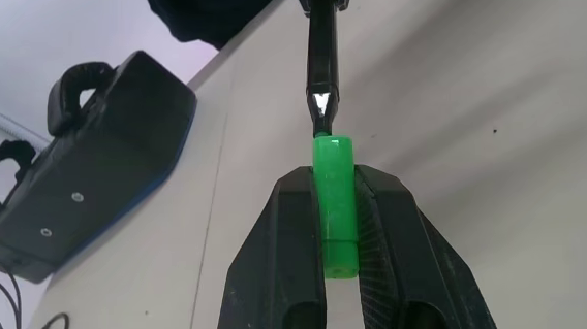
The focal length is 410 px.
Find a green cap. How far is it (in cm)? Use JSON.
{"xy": [334, 202], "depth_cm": 9.0}
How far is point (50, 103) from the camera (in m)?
0.53
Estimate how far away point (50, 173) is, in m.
0.49
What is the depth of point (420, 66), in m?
0.26
